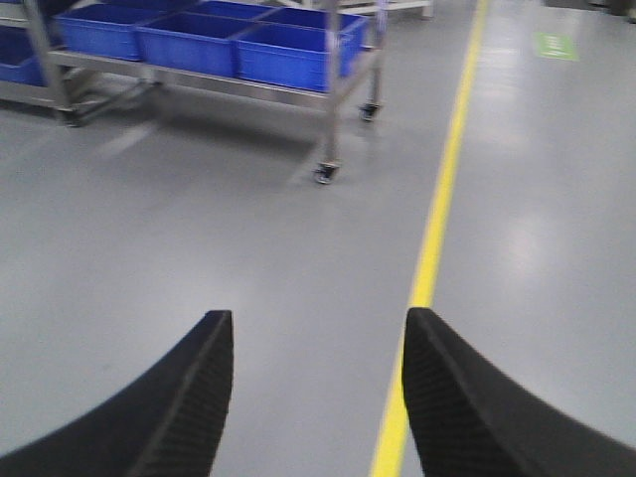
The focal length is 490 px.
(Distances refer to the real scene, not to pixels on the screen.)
measured distance pixel (407, 270) to pixel (245, 268) - 0.57 metres
camera depth of pixel (407, 270) - 1.72 metres
nearest pick (pixel (475, 217), pixel (493, 275)) - pixel (493, 275)
farther one between pixel (196, 227) and pixel (85, 111) - pixel (85, 111)
pixel (589, 318) depth - 1.56 metres
depth reading for pixel (245, 268) - 1.71 metres
